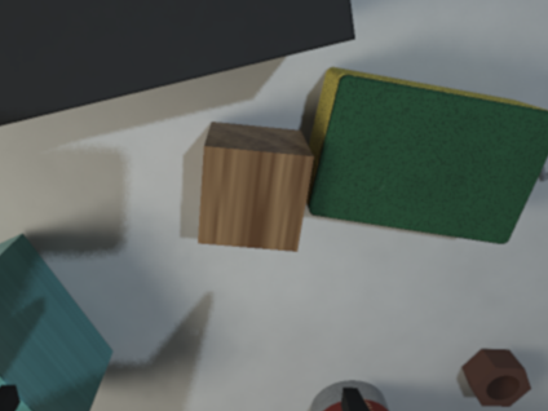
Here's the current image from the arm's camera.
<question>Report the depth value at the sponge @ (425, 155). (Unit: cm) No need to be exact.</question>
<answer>19 cm</answer>
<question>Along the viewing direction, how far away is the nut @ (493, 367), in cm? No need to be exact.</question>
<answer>27 cm</answer>
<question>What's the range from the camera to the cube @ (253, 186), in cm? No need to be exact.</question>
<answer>18 cm</answer>
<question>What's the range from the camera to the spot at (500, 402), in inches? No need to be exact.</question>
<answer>11 in</answer>
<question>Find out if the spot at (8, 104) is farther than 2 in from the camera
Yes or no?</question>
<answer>Yes</answer>
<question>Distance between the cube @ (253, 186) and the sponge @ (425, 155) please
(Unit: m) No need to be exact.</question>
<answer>0.08 m</answer>
